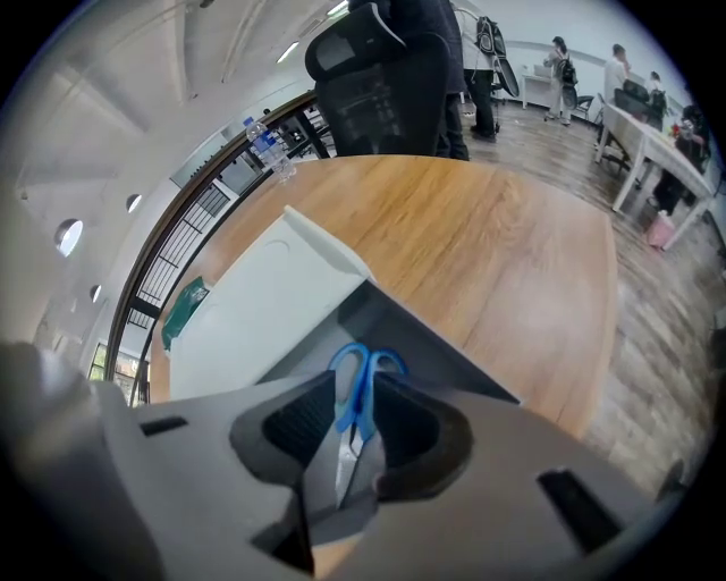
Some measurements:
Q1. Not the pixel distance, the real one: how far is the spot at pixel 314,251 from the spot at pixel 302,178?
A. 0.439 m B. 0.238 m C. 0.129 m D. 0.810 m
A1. A

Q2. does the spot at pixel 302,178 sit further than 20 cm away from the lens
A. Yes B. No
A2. A

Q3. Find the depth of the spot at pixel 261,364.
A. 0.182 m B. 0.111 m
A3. B

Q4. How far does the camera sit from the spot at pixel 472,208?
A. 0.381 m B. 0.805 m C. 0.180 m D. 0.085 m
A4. C

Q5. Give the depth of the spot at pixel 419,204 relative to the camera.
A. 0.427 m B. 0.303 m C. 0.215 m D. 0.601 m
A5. C

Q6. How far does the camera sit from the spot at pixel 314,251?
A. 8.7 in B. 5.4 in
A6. B

